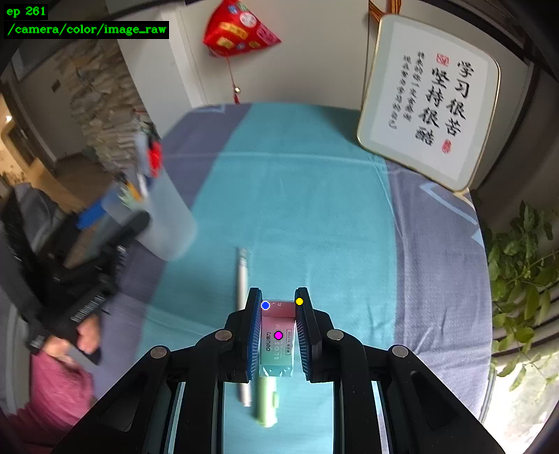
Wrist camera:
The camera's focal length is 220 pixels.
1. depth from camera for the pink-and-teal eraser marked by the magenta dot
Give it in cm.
11.0 centimetres.
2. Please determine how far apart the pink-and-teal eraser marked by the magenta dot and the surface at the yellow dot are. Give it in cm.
2.4 centimetres.
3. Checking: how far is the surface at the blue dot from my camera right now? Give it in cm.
11.5 centimetres.
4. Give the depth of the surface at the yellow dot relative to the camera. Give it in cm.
10.6 centimetres.
